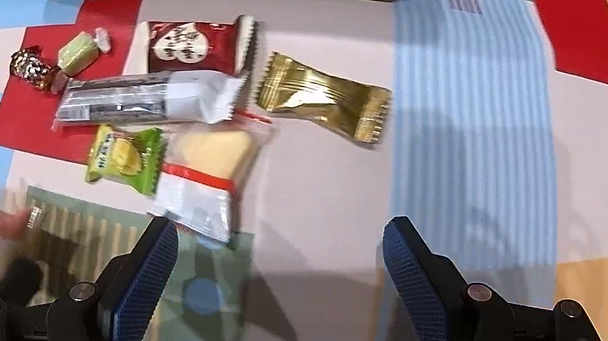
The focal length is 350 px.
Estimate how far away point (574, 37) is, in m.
0.17
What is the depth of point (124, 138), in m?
0.15
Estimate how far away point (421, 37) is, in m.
0.17
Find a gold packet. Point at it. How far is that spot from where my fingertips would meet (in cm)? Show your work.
Where the fingertips would meet: pixel (283, 221), depth: about 12.9 cm
Gold packet: pixel (346, 106), depth: about 15.8 cm
Ahead = object depth - fingertip depth = 15.8 - 12.9 = 2.9 cm
Right of the fingertips: about 2.9 cm
Down from the fingertips: about -4.5 cm
Total distance = sqrt(ahead^2 + right^2 + down^2) = sqrt(2.9^2 + 2.9^2 + (-4.5)^2) = 6.1 cm
